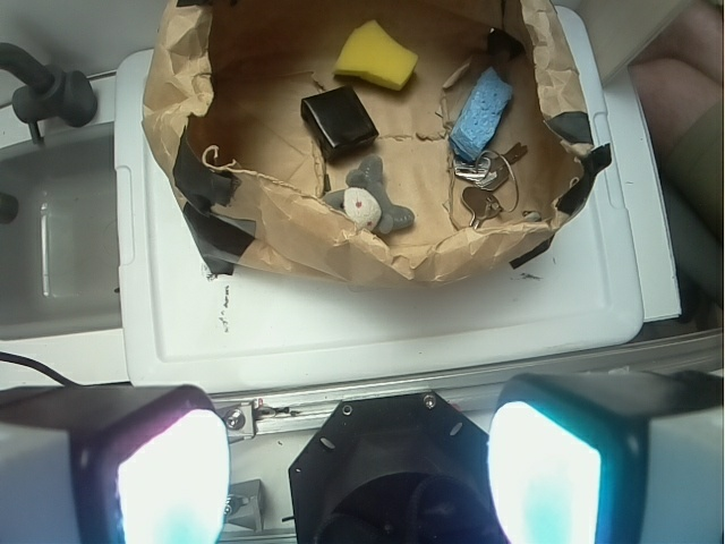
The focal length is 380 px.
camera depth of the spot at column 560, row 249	28.7 centimeters
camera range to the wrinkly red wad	can't see any wrinkly red wad
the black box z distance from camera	27.3 centimeters
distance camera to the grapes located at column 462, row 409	no grapes visible
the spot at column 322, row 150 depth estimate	29.1 centimeters
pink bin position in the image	no pink bin in this image
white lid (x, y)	column 374, row 324
